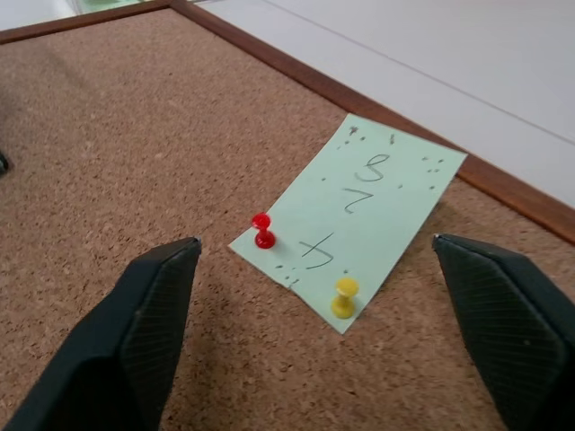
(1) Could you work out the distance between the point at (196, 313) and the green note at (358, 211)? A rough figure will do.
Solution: Just about 0.07 m.
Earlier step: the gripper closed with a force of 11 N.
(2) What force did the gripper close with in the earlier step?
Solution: The gripper closed with a force of 11 N.
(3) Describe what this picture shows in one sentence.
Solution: A pale green piece of paper with handwritten marks lies on a brown cork board with a red pin and a yellow pin near one end, and dark gripper fingers are visible at the bottom edges.
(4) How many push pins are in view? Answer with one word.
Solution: Two
